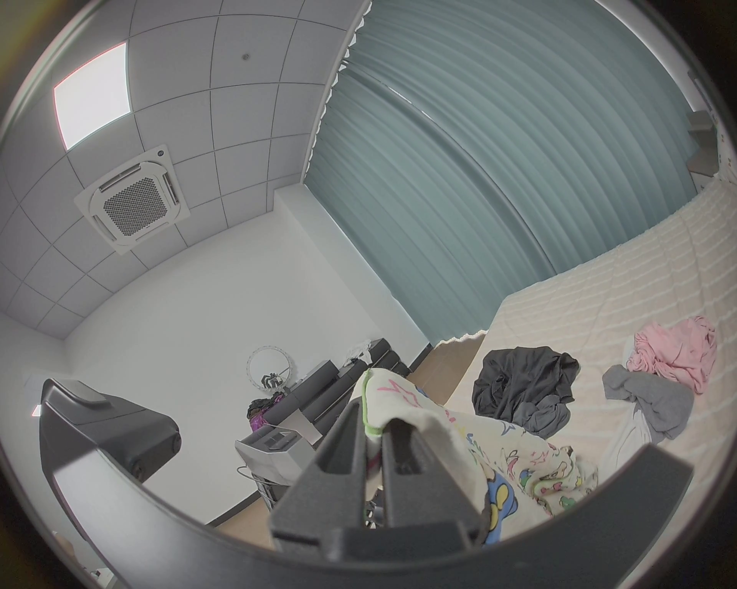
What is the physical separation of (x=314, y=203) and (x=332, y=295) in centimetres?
128.7

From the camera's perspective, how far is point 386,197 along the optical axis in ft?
5.987

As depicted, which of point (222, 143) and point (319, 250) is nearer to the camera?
point (222, 143)

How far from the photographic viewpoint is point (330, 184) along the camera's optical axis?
2242mm

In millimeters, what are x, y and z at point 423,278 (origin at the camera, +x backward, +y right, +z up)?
(-2063, 577, 168)

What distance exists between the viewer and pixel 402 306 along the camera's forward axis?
2.499 meters

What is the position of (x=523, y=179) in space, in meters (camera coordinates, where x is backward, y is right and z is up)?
(-0.972, 1.000, 0.746)

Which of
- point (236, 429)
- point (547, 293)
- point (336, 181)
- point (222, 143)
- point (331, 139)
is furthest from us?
point (336, 181)

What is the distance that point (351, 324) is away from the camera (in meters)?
2.485

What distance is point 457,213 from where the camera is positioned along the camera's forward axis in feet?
4.715

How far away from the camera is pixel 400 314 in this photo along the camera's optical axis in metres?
2.461

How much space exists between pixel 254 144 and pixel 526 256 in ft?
8.740

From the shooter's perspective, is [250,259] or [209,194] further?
[250,259]

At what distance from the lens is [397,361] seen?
2.252 meters

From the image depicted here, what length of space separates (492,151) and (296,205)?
227.1 centimetres

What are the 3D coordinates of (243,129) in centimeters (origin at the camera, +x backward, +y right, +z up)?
(-132.1, -117.2, 154.4)

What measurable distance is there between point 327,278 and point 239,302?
3.636 feet

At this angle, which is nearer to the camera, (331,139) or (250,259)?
(331,139)

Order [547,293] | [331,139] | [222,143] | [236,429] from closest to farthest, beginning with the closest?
[547,293] → [222,143] → [236,429] → [331,139]

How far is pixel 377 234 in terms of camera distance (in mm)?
2173

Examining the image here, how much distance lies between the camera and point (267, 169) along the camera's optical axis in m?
1.969

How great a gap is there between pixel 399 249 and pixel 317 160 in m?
1.550

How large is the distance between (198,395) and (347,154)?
302.9 cm
